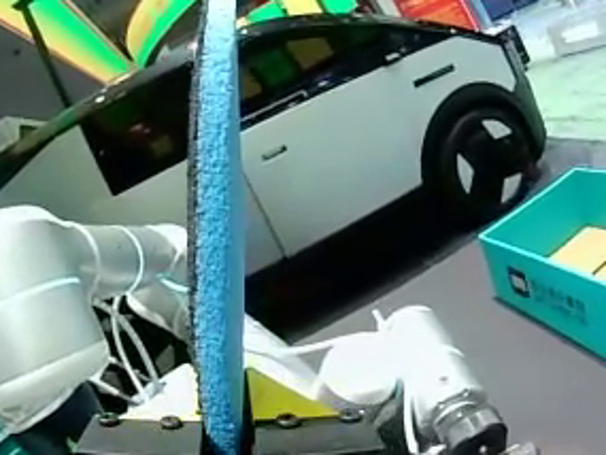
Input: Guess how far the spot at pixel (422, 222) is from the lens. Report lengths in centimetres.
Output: 293.9
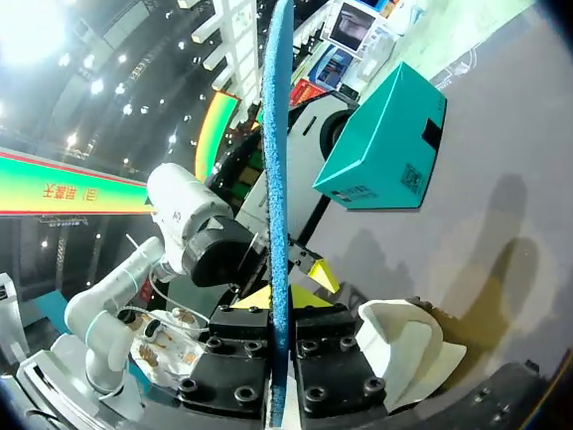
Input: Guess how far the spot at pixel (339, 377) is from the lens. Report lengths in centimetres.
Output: 5.3
